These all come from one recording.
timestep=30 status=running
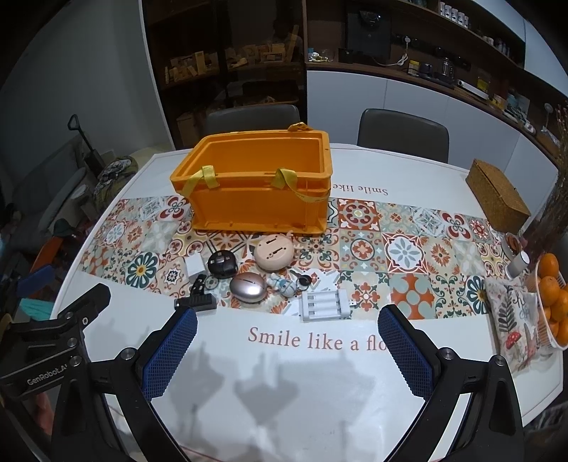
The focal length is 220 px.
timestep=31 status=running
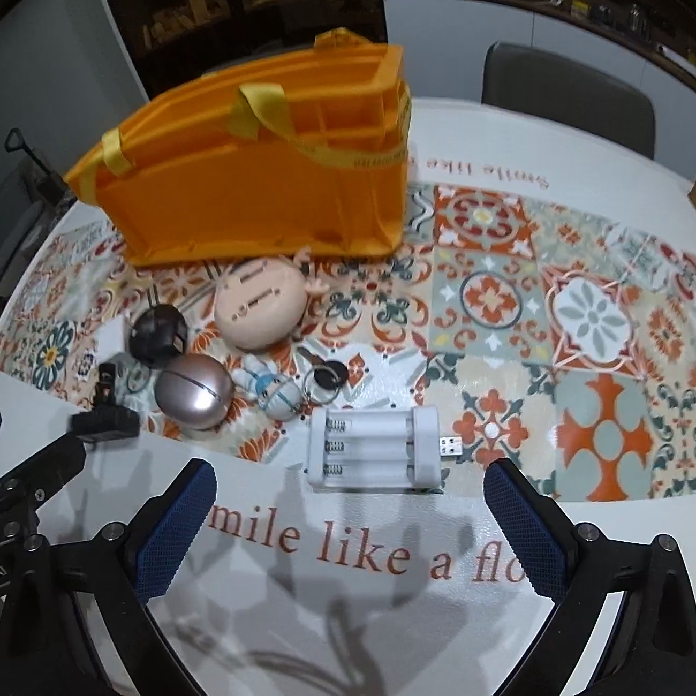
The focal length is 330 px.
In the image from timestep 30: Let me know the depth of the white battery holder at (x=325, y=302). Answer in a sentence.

The z-distance from the camera to the white battery holder at (x=325, y=302) is 34.2 cm.

